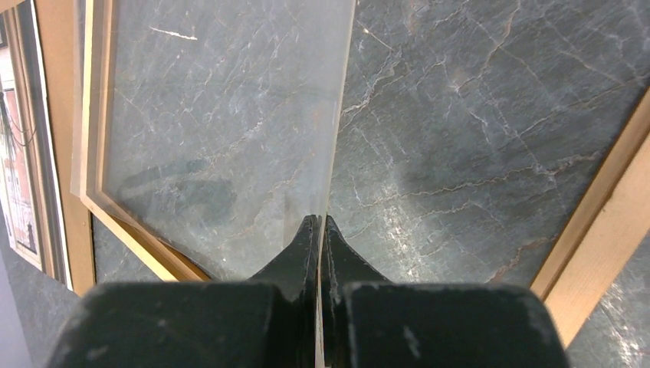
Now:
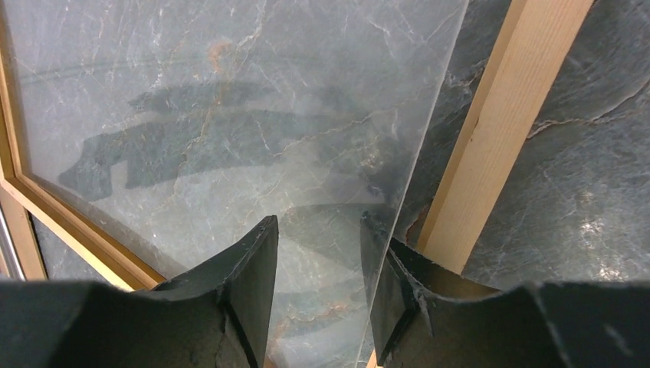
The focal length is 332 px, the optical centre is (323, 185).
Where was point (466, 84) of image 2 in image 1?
[551, 173]
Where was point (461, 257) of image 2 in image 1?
hidden
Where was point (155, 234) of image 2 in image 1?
[225, 259]
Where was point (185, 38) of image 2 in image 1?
[292, 98]
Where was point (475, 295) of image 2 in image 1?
on the gripper
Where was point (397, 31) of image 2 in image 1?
[494, 123]
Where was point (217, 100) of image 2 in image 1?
[314, 152]
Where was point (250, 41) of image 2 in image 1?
[355, 110]
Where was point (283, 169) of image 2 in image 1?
[370, 218]
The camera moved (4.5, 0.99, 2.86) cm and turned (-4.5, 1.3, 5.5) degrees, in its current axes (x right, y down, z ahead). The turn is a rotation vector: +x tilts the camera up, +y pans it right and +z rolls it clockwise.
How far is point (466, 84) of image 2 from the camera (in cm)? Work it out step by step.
In image 1: (551, 173)
Lens distortion: small
Without the rotation = (551, 173) rotated by (4.5, -1.3, -5.5) degrees = (539, 126)
Shift in x = 539 - 466 = 73 px
Pixels from centre = 539 - 323 = 216 px
Depth = (focal length * move right - pixels from centre * move ahead) / shift = (332 * 4.5 - 216 * 2.86) / 73 = (1494 - 617.76) / 73 = 876.24 / 73 = 12.0 cm
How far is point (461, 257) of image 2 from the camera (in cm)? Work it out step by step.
In image 1: hidden, so can't triangulate
Estimated depth ≈ 11.8 cm
